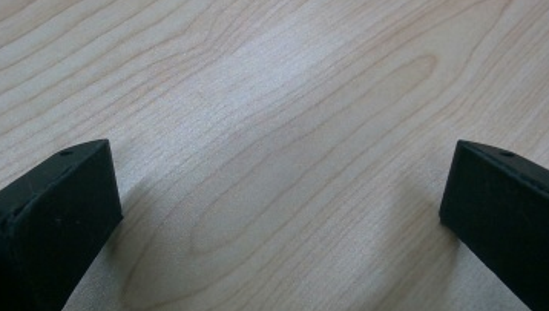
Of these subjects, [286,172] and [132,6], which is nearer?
[286,172]

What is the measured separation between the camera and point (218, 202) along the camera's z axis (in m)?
0.096

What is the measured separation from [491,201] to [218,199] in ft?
0.220

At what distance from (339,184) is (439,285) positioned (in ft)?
0.124

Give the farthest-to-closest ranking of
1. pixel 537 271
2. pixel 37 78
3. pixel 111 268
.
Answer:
pixel 37 78 → pixel 111 268 → pixel 537 271

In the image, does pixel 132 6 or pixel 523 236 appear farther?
pixel 132 6

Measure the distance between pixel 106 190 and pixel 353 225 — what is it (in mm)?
66

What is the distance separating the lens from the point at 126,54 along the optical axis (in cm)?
11.5

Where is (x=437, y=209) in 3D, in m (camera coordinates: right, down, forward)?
(0.048, 0.016, 0.099)

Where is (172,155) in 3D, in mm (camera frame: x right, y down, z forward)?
(-31, 0, 101)

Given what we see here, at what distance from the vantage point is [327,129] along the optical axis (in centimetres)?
10.7

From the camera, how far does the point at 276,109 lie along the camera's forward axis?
4.29 inches

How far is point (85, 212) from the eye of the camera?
0.213ft

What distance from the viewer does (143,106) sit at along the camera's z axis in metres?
0.107

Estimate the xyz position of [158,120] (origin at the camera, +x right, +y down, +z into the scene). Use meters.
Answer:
(-0.037, -0.011, 0.105)

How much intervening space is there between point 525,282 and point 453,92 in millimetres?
69

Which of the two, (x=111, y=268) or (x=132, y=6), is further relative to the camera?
(x=132, y=6)

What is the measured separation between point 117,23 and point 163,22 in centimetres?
1.7

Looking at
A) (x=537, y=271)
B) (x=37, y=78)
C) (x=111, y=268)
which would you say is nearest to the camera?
(x=537, y=271)

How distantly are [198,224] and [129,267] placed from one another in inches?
0.85

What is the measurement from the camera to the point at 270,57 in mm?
117

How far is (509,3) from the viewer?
13.3 centimetres

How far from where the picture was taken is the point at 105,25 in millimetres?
119
